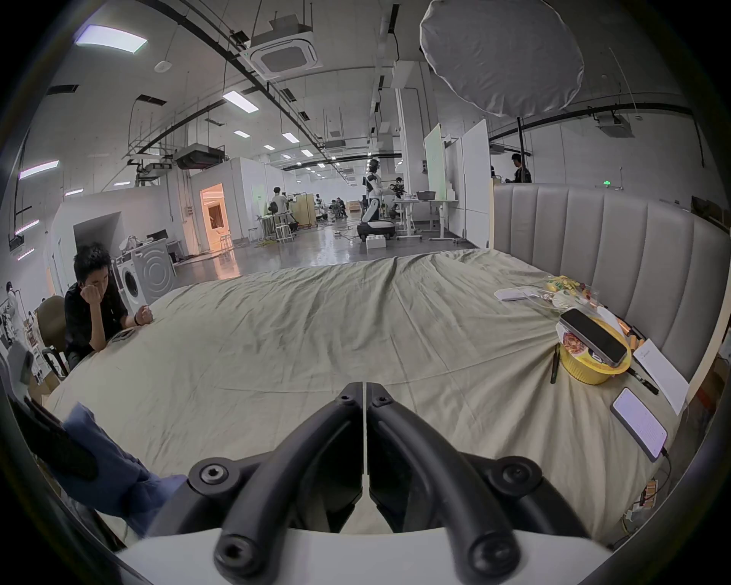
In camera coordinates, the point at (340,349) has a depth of 0.43 meters.
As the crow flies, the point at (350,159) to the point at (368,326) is 7.41 meters.
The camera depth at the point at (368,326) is 0.50 meters.
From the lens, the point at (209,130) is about 4.34 meters away.
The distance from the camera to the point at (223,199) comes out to 5.79 meters.
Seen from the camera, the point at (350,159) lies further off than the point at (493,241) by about 5.35 meters.
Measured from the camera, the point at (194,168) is 4.78 meters away.
